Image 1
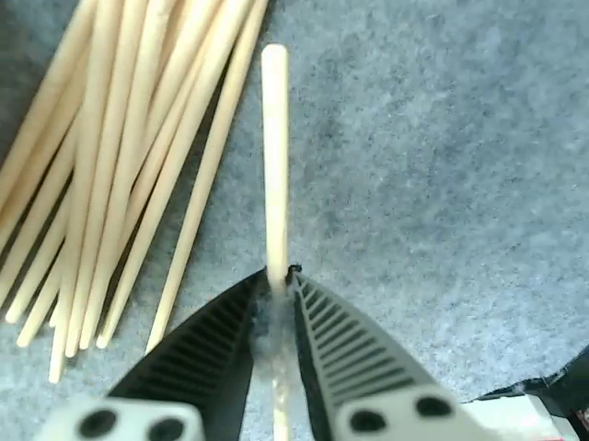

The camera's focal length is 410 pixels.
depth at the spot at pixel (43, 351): 20 centimeters
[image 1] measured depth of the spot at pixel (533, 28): 12 centimeters
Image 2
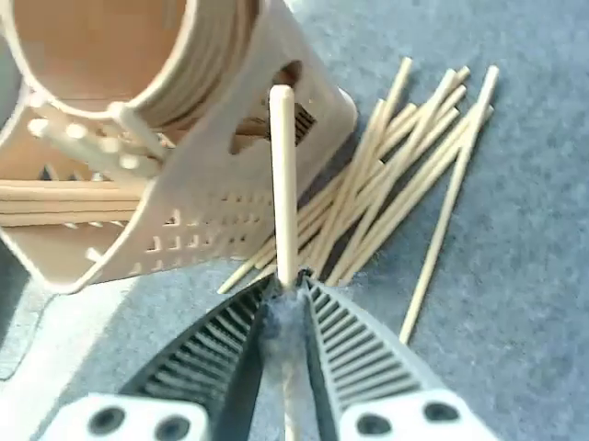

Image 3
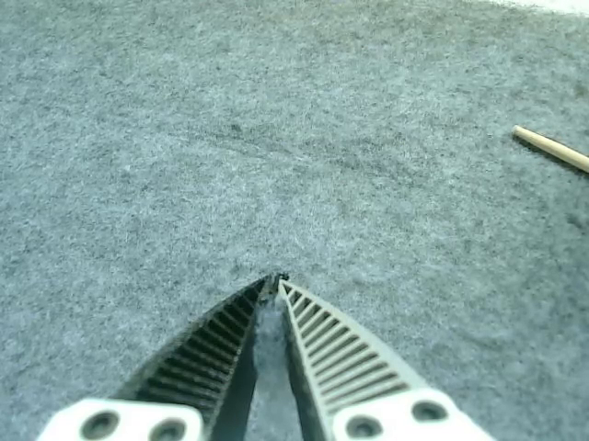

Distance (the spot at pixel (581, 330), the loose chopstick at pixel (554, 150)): 8 centimeters
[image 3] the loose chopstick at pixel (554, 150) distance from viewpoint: 19 centimeters
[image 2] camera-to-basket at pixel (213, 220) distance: 22 centimeters
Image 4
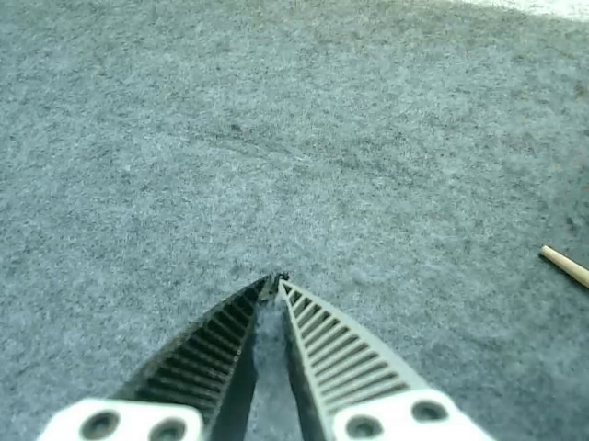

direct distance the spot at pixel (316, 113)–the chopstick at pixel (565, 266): 13 centimeters
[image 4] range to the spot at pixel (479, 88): 22 centimeters
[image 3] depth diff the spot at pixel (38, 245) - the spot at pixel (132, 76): -5 centimeters
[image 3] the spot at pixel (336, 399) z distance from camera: 8 centimeters
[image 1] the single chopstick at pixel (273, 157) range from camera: 11 centimeters
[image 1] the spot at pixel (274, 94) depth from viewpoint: 11 centimeters
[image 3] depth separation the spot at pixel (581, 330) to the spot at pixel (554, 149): 3 centimeters
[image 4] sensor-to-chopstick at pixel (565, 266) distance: 16 centimeters
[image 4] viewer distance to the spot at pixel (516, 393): 15 centimeters
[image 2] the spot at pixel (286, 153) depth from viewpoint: 12 centimeters
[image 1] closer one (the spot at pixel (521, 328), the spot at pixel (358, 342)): The spot at pixel (358, 342)
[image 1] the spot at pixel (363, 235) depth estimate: 16 centimeters
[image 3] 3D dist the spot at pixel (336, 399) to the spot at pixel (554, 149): 17 centimeters
